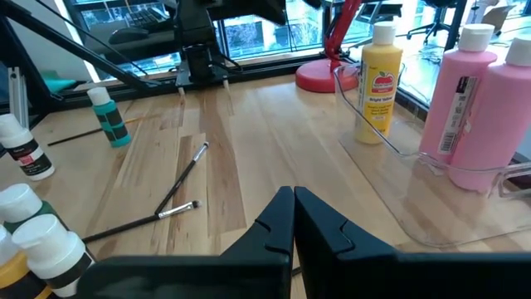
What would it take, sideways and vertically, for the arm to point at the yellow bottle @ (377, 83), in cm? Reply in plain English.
13 cm to the right and 1 cm up in the gripper's own frame.

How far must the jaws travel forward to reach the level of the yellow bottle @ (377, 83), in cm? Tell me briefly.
Estimated 26 cm.

